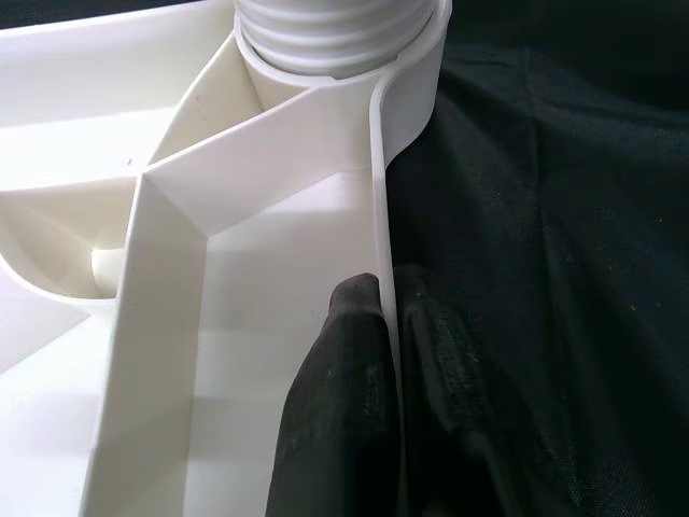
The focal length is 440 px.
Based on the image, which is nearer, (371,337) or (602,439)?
(371,337)

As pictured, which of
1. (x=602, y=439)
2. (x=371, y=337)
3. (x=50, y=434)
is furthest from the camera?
(x=50, y=434)

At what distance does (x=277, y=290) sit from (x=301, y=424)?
0.244 feet

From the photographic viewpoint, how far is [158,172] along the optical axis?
11.7 centimetres

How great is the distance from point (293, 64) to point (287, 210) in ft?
0.149

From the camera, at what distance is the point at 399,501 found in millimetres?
63

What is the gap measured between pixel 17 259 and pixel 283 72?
91mm

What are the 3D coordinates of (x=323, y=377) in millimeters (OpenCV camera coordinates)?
(-4, 17, 64)

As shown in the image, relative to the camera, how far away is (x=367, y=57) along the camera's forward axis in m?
0.113

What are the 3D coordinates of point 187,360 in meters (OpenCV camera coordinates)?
(-0.046, 0.029, 0.125)

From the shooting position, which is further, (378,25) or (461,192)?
(461,192)

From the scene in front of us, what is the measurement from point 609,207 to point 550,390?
5.6 centimetres

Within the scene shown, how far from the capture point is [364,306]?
76 mm

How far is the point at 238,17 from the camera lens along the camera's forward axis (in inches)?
4.32

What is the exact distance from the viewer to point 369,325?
0.069m

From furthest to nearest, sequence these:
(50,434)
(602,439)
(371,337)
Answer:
1. (50,434)
2. (602,439)
3. (371,337)

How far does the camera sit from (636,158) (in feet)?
0.425

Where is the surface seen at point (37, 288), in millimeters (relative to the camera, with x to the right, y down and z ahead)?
(-87, 8, 121)

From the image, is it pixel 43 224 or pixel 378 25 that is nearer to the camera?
pixel 378 25

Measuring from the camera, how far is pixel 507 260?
122mm

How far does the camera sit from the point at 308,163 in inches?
5.34

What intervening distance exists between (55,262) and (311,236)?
0.270 feet

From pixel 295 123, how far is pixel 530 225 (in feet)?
0.238
